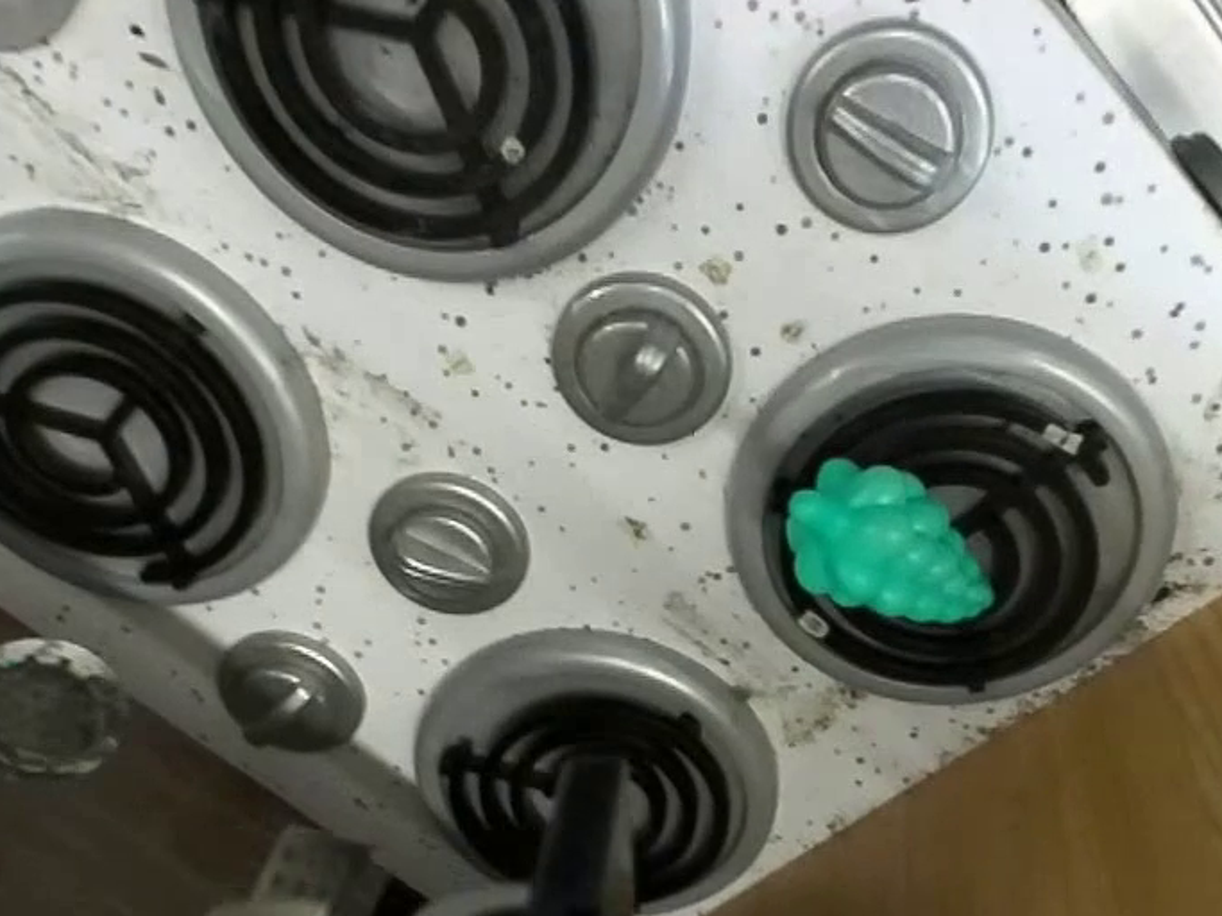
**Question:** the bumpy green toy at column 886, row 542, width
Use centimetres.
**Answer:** roughly 5.5cm

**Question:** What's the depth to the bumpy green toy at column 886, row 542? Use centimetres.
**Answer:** Roughly 34.3cm.

